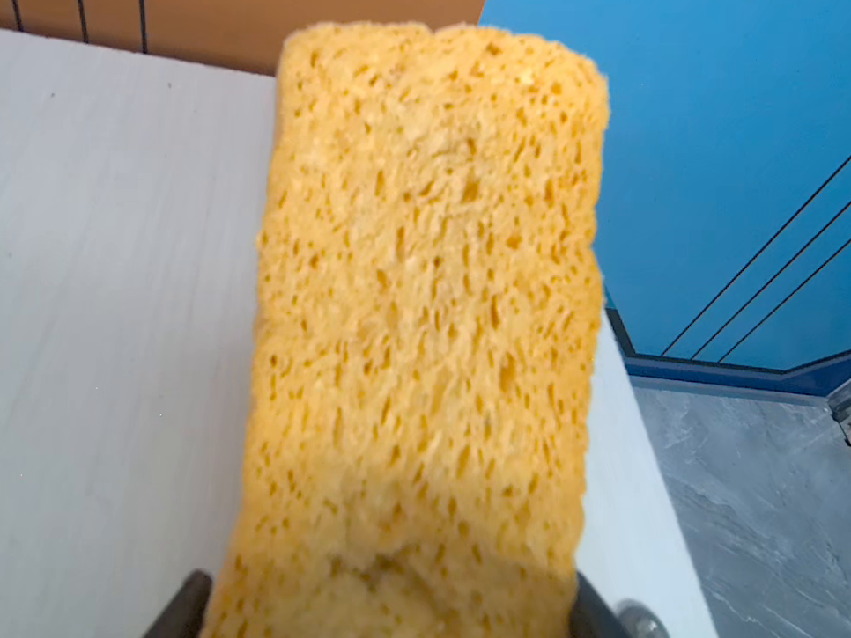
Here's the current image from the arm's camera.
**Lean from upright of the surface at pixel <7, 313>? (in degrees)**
90

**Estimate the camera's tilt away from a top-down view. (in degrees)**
40

